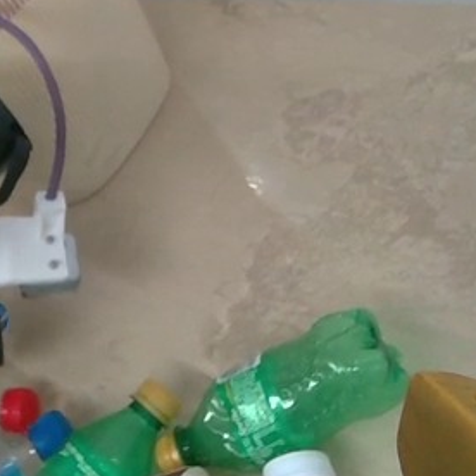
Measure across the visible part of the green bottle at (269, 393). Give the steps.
Real size ≈ 5.5 cm
Endpoints: (251, 362), (301, 448)
Apparent size = √((301 − 251)² + (448 − 362)²) = 99 px
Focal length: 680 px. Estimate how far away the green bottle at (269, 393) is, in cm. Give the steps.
Depth = focal length × real size ÷ apparent size = 680 × 5.5 ÷ 99 = 37.8 cm
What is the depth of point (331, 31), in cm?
64.6
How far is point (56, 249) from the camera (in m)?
0.470
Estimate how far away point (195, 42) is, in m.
0.726
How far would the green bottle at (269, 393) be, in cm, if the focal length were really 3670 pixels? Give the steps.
Depth = focal length × real size ÷ apparent size = 3670 × 5.5 ÷ 99 = 203.9 cm
